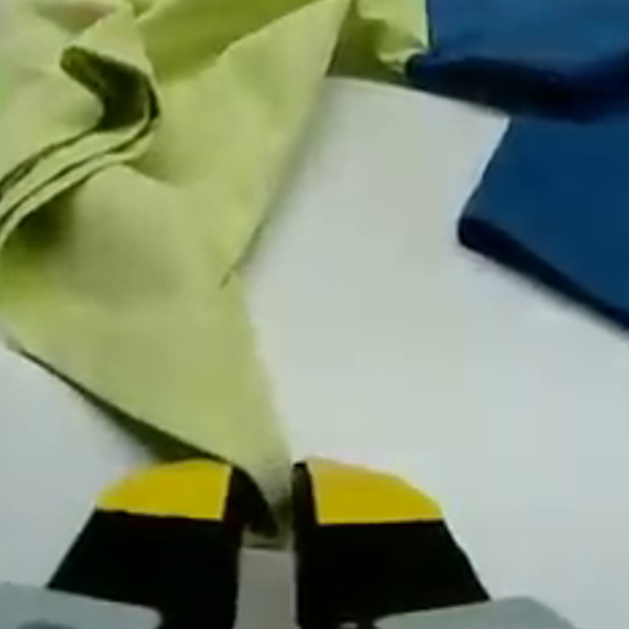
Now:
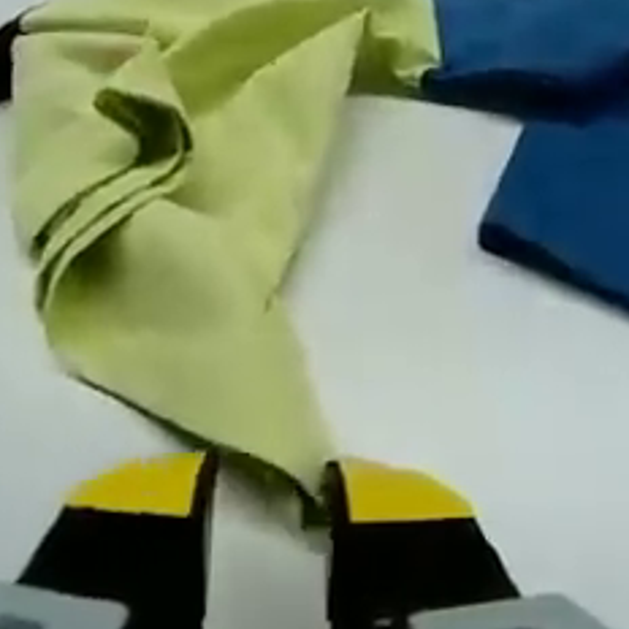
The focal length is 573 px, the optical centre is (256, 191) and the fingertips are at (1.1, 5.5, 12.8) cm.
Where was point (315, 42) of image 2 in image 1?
[297, 17]
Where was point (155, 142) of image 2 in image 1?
[121, 106]
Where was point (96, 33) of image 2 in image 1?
out of view
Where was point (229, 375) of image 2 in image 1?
[176, 354]
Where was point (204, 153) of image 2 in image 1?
[171, 121]
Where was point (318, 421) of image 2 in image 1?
[269, 407]
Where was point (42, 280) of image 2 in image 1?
out of view
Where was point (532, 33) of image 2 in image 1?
[526, 26]
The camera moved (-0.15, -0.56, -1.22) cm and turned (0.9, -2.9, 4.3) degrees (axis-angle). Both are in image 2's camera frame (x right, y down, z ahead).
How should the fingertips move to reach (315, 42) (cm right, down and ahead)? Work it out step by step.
Same point in image 1: (297, 17)
Lens distortion: too large to triangulate
Estimated depth ≈ 24.2 cm
Right of the camera ≈ 2.6 cm
Down from the camera ≈ -6.5 cm
From the fingertips = (right, down, depth) - fingertips = (2.6, -6.5, 24.2) - (1.1, 5.5, 12.8) = (1.5, -12.0, 11.4) cm
Would closing now pinch that exact spot? no
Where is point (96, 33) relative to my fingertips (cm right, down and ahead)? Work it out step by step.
Same point in image 1: out of view, so can't triangulate
Estimated depth ≈ 29.6 cm
Right of the camera ≈ -8.8 cm
Down from the camera ≈ -8.6 cm
From the fingertips = (right, down, depth) - fingertips = (-8.8, -8.6, 29.6) - (1.1, 5.5, 12.8) = (-9.9, -14.1, 16.8) cm
Would closing now pinch that exact spot? no
